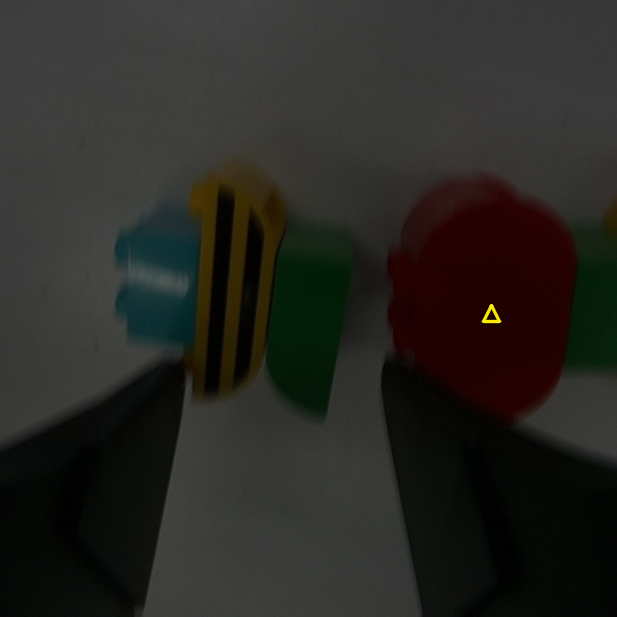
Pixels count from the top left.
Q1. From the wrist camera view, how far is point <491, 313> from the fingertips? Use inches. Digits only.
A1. 2.3

